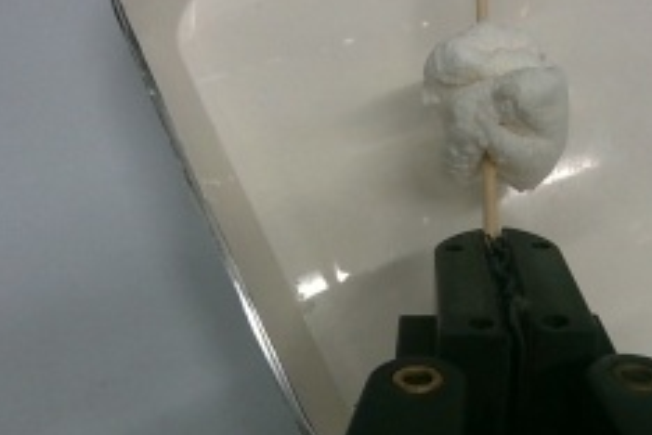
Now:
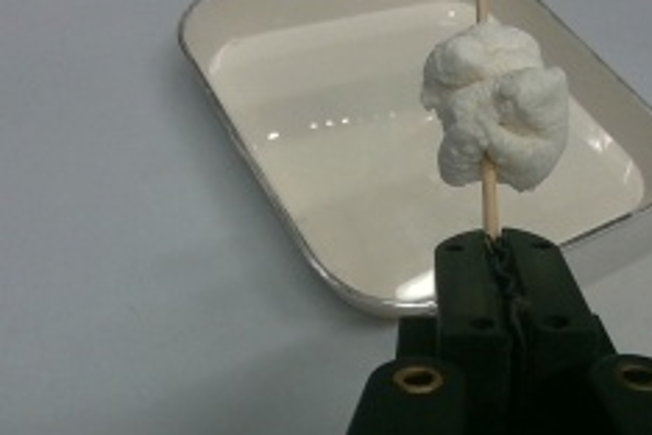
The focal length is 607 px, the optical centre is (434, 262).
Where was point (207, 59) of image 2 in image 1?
[171, 17]
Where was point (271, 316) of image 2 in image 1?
out of view
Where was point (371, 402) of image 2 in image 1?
on the gripper
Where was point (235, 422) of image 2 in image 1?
out of view
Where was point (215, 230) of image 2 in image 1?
[175, 324]
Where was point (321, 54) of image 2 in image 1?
out of view
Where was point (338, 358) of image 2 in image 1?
out of view
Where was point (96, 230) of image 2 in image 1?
out of view
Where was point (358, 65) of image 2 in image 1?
[406, 8]
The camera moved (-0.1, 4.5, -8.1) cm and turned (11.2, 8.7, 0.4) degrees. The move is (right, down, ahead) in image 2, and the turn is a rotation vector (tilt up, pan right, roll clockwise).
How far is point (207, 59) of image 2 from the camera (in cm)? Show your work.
In image 1: (171, 17)
Lens distortion: small
Corrected for the turn = (171, 17) rotated by (-11.2, -8.7, -0.4) degrees = (71, 135)
Parallax in x = 71 - 207 = -136 px
Pixels from centre = 71 - 434 = -363 px
Depth = (focal length · move right - pixels from centre · move ahead) / parallax = (607 · (-0.1) - (-363) · (-8.1)) / (-136) = (-60.7 - 2940.3) / (-136) = -3001 / (-136) = 22.1 cm
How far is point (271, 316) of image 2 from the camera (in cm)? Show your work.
In image 1: out of view, so can't triangulate
Depth ≈ 17.5 cm
